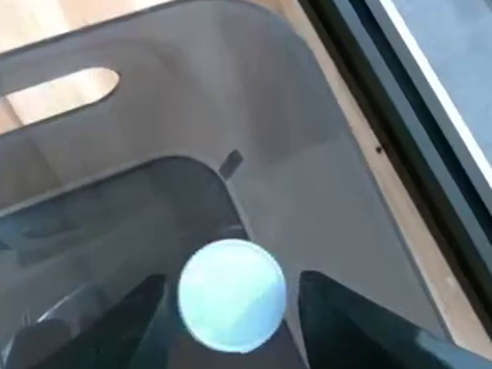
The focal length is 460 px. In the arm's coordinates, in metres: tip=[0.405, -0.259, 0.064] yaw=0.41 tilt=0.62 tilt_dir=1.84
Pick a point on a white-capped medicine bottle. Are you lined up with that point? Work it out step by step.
White-capped medicine bottle: pixel (231, 295)
Going straight down, the gripper lands at: (244, 296)
Offset right in the picture ~ -0.003 m
Offset up in the picture ~ 0.000 m
Picture right, in the arm's axes = (cos(yaw), sin(yaw)) = (cos(0.41), sin(0.41)) = (0.917, 0.399)
Picture up, in the arm's axes = (-sin(yaw), cos(yaw)) = (-0.399, 0.917)
Move = offset right * picture right + offset up * picture up = -0.003 * (0.917, 0.399) + 0.000 * (-0.399, 0.917) = (-0.003, -0.001) m
Target = tip + move = (0.405, -0.259) + (-0.003, -0.001) = (0.402, -0.260) m
Length of the move = sqrt((-0.003)**2 + (-0.001)**2) = 0.003 m
Lined up (within 0.02 m)? 0.003 < 0.02, so yes
